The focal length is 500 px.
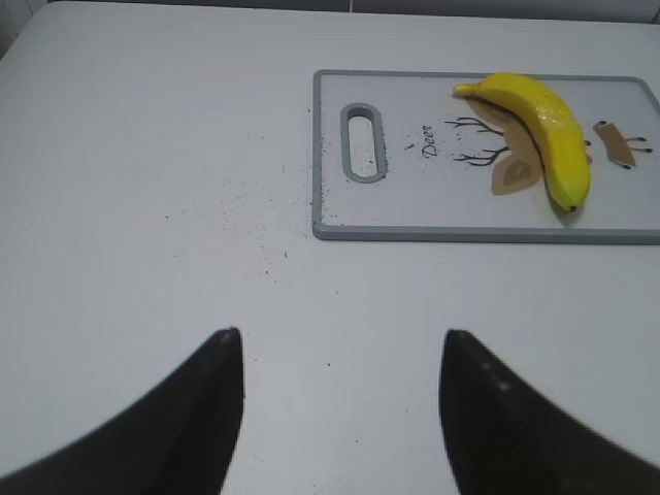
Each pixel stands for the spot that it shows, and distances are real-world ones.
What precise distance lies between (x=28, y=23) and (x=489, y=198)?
0.584 metres

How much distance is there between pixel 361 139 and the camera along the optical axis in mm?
487

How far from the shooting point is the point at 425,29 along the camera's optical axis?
0.617m

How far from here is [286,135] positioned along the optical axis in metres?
0.492

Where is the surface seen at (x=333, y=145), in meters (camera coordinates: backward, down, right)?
(-0.478, -0.082, 0.000)

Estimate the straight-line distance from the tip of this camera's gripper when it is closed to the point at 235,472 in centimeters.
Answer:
22.2

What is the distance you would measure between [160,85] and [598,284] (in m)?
0.458

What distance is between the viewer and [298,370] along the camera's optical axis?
34.2cm

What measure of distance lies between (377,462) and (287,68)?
418 mm

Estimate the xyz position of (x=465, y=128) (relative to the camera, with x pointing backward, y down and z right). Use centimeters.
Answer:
(-49.5, -10.2, 12.9)

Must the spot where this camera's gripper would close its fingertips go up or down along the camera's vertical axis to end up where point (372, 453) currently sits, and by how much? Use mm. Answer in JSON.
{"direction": "down", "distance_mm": 102}

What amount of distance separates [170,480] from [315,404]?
0.268m

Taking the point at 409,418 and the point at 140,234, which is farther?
the point at 140,234

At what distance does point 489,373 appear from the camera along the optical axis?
95 mm

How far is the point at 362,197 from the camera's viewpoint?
437mm

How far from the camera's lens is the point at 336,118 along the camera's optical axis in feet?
1.654

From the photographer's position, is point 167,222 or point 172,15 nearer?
point 167,222

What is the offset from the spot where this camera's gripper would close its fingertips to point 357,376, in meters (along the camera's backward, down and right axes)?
(-0.220, 0.064, 0.014)

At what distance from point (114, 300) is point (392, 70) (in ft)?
1.227

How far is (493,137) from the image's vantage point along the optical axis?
48.7 cm

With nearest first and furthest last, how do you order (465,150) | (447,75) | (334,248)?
(334,248)
(465,150)
(447,75)

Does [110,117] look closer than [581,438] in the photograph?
No

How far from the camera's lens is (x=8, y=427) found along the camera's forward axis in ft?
1.033

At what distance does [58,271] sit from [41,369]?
0.080 metres

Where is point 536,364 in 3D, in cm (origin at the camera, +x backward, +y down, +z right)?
(-34.8, 9.0, 13.9)

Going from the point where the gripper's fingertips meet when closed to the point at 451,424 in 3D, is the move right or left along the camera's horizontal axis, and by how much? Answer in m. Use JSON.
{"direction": "right", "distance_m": 0.023}

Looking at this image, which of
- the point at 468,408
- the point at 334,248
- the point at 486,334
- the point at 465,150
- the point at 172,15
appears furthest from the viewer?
the point at 172,15
